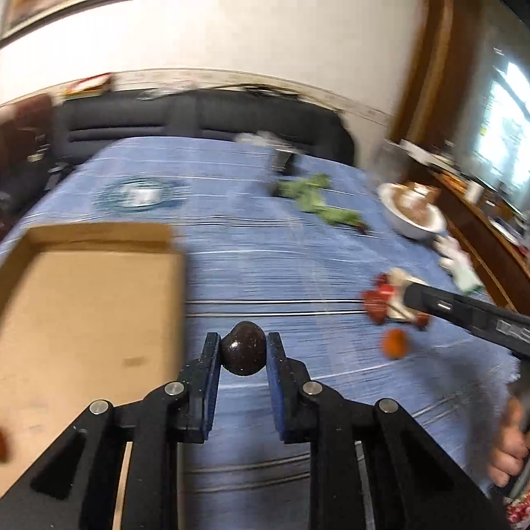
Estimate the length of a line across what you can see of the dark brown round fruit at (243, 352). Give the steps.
Actual size ≈ 2.7 cm
Endpoints: (243, 321), (243, 376)
Size in pixels = 376 − 321 = 55 px
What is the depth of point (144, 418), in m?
0.062
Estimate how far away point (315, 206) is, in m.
0.406
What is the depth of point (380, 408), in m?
0.063
